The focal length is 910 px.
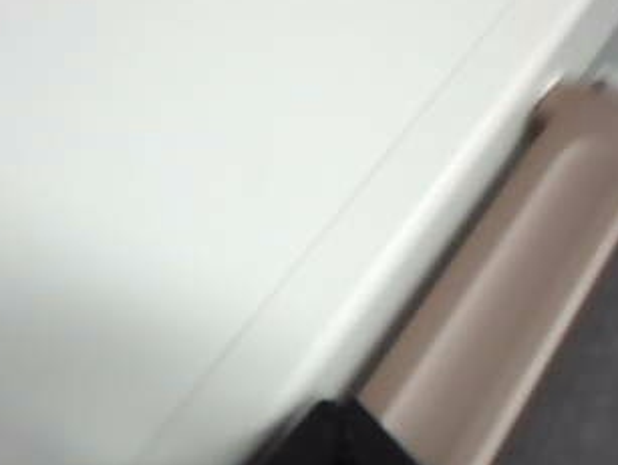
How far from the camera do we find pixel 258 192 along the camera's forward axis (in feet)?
0.53

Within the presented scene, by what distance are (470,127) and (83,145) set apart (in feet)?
0.23

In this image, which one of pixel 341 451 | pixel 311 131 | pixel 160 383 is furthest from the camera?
pixel 311 131

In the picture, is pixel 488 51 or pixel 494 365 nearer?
pixel 494 365

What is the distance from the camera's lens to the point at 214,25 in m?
0.19

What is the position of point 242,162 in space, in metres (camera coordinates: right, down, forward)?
(-0.012, -0.013, 0.164)

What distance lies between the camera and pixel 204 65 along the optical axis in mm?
179

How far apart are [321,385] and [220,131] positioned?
5.3cm

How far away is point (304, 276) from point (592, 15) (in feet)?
0.29

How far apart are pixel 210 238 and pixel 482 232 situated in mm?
49

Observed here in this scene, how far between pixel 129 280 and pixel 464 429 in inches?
2.33

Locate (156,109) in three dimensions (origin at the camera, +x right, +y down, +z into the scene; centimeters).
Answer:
(-2.9, -2.3, 17.3)

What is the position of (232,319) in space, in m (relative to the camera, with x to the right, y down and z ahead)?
(-0.012, 0.014, 0.146)

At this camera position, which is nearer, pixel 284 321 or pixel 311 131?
pixel 284 321

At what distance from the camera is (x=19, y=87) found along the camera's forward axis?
18.0 cm

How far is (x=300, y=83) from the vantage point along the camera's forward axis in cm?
17.4

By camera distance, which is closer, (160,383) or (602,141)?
(160,383)

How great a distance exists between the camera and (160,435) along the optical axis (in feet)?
0.44

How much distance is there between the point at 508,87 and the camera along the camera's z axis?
0.557ft

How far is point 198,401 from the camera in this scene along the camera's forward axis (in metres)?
0.14

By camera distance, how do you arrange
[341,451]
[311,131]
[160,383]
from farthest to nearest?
[311,131] → [160,383] → [341,451]

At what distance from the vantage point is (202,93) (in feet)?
0.57

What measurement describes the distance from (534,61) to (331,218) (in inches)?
2.07
